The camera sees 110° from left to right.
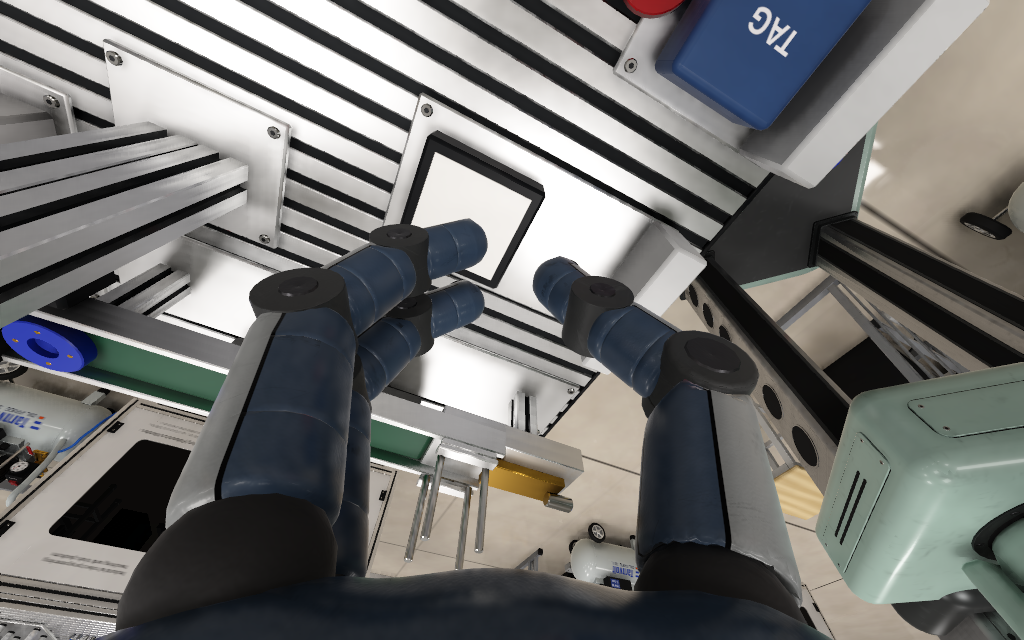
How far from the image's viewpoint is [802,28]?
231 mm

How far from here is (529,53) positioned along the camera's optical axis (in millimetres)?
290

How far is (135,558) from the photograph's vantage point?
4.302 ft

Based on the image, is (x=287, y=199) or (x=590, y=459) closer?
(x=287, y=199)

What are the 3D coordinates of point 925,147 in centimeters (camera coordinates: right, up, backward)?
(124.1, 51.8, -108.2)

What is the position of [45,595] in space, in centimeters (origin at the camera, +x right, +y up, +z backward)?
(-151.2, -89.3, -116.8)

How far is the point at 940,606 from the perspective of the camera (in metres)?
0.39

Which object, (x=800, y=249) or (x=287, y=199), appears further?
(x=800, y=249)

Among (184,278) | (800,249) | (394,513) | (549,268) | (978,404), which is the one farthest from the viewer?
(394,513)

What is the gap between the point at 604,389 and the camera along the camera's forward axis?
1.71 m

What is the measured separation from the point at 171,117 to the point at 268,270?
0.15 m

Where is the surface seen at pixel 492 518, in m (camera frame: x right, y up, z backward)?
(-0.133, -1.349, -2.450)

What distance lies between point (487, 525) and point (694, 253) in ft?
8.77

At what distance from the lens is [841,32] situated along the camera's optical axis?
0.23 m

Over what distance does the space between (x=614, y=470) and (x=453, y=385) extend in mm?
1899

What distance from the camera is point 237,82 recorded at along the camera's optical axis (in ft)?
1.00

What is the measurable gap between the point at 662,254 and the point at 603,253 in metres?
0.07

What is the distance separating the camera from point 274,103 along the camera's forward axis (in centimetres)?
31.2

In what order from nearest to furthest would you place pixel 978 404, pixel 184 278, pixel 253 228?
pixel 978 404
pixel 253 228
pixel 184 278

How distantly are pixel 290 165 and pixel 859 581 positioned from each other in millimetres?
725

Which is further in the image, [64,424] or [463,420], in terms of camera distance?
[64,424]

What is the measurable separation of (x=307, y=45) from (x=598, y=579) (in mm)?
2784

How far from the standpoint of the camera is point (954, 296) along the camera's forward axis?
661 millimetres
